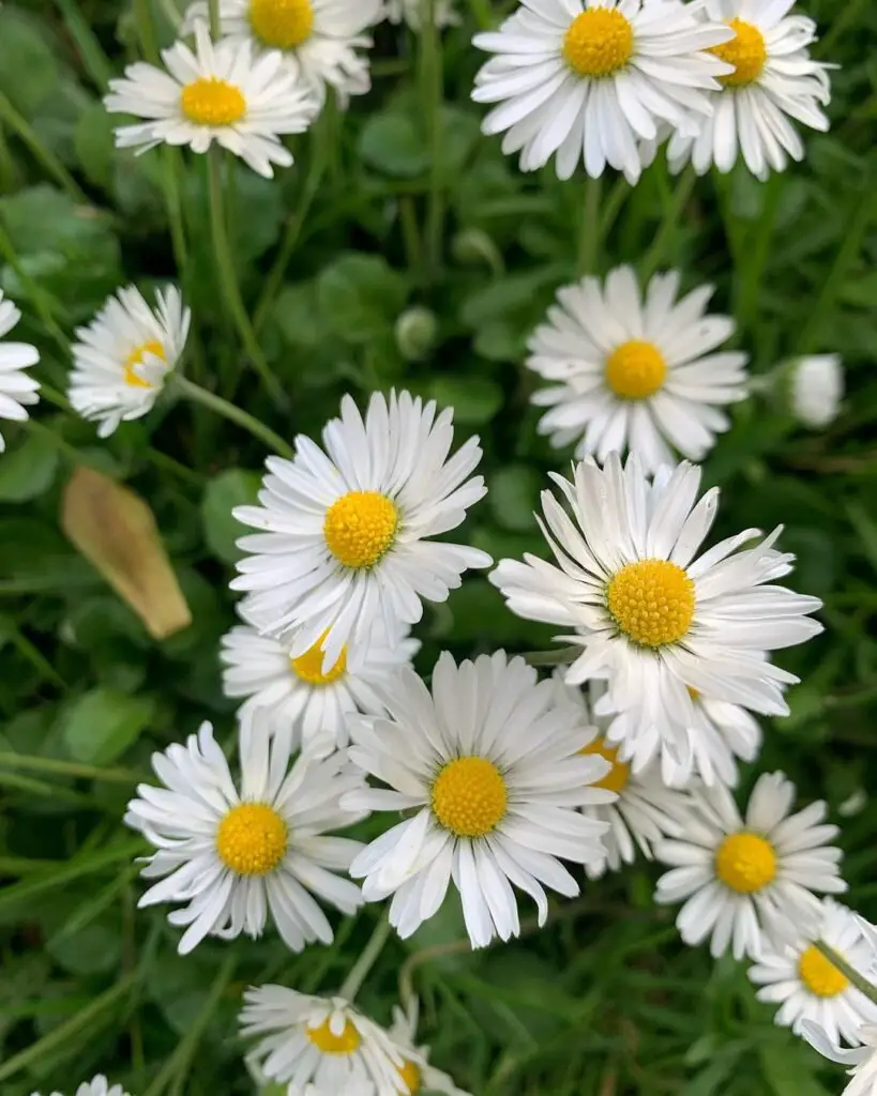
- the white daisy @ <658, 602>, width
Answer in mm. Just the number.
= 24
- For the yellow-brown dry leaf @ <125, 549>, is its width over 20 mm?
= No.
- For this photo, is the green stem @ <232, 414> or the yellow disc floret @ <651, 602> closer to the camera?
= yellow disc floret
- Please report the distance between the lens and the green leaf @ <223, 507>. Answer in mm. Just the number.
= 153
